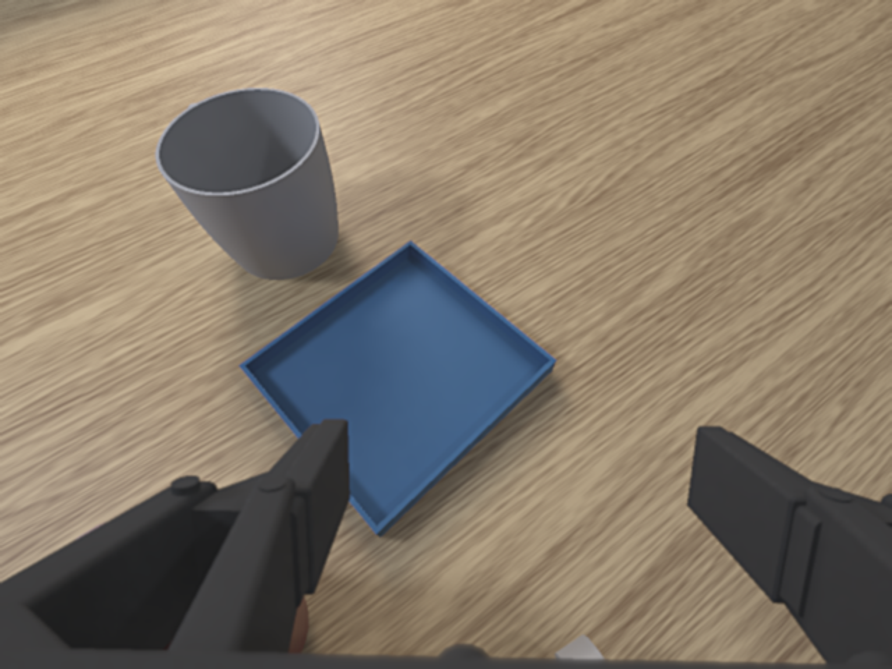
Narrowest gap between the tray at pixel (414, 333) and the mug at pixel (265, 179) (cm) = 3.4
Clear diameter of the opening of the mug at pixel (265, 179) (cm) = 8.7
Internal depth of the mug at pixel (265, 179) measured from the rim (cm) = 8.1
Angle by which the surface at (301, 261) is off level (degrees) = 80
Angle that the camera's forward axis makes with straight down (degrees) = 30
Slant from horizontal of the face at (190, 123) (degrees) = 90
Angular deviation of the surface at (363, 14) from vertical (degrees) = 90
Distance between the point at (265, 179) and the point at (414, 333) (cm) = 16.2
